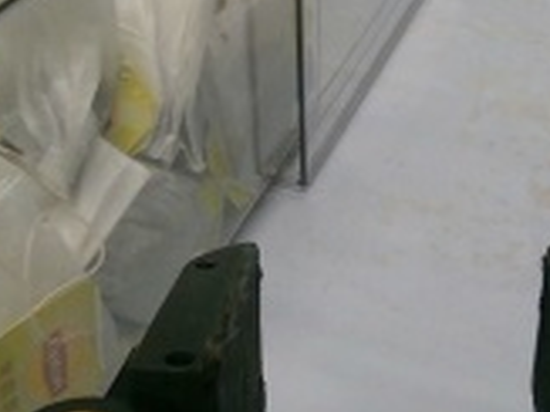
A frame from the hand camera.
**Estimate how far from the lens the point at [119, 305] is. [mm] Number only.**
167

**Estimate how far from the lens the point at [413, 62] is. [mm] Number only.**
285

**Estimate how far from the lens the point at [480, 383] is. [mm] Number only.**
174

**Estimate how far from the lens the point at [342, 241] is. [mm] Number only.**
214

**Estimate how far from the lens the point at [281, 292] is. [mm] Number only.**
201

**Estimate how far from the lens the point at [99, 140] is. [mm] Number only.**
164

